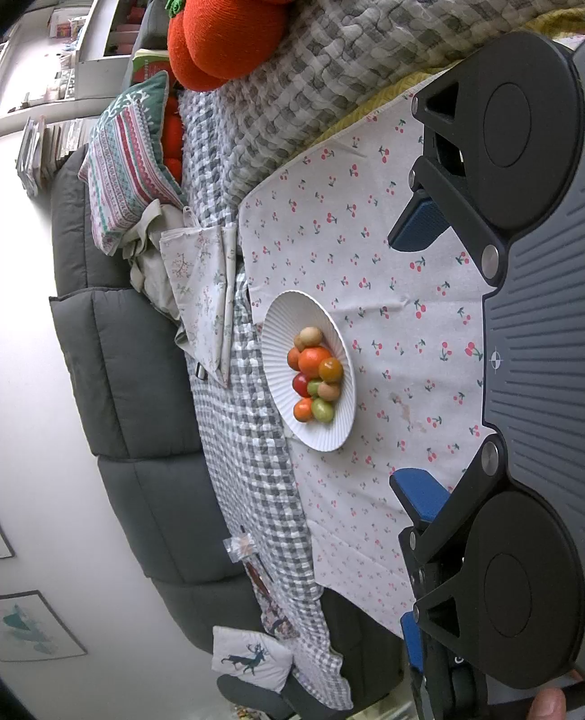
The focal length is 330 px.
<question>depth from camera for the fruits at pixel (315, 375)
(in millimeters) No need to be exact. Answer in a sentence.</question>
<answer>Its depth is about 417 millimeters.</answer>
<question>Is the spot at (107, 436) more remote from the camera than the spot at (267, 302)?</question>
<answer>Yes.</answer>
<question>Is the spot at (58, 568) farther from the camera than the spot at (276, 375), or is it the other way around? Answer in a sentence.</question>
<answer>The farther one is the spot at (58, 568).</answer>
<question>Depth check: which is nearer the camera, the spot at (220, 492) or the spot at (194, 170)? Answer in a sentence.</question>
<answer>The spot at (194, 170) is closest.</answer>
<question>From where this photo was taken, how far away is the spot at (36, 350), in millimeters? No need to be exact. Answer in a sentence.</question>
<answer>It's roughly 955 millimeters from the lens.</answer>
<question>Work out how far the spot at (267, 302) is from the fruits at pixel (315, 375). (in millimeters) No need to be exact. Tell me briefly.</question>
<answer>Just about 167 millimeters.</answer>
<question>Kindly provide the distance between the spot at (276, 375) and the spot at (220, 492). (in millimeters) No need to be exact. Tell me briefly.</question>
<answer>Roughly 648 millimeters.</answer>
